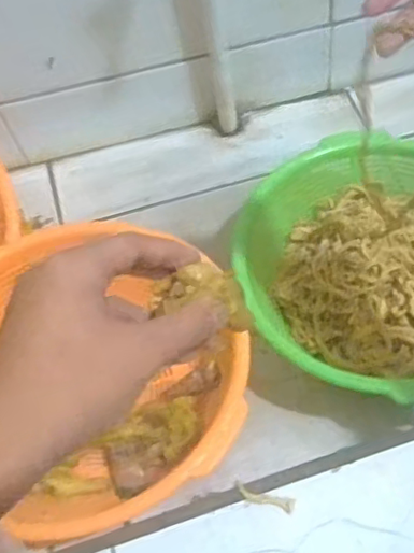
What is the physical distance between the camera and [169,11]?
28.42 inches

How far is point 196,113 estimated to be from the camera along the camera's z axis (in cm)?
82.3

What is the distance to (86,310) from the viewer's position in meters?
0.277

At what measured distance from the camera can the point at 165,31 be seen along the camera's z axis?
739mm

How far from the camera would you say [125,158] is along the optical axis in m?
0.850

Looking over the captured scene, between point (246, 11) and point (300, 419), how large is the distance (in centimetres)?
45.2

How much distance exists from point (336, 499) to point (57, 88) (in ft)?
1.792

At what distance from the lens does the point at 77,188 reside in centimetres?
82.3

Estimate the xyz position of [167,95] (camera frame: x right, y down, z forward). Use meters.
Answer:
(-0.042, -0.215, 0.801)

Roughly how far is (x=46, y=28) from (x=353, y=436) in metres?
0.523

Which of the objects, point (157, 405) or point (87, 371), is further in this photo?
point (157, 405)

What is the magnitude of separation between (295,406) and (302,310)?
97mm

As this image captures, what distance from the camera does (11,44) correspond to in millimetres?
720

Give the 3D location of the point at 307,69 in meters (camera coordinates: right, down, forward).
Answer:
(0.131, -0.262, 0.822)

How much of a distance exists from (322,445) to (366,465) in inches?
4.91

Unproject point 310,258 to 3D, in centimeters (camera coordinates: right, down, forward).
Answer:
(11.0, -1.8, 66.8)

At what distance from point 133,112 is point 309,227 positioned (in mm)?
271

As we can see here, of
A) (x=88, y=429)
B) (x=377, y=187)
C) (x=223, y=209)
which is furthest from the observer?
(x=223, y=209)

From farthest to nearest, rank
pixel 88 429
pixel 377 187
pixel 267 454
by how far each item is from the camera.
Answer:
pixel 377 187, pixel 267 454, pixel 88 429

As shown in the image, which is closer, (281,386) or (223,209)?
(281,386)

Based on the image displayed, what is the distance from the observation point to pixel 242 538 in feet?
1.564

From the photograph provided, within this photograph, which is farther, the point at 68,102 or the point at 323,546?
the point at 68,102

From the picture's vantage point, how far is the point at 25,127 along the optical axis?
80.1cm
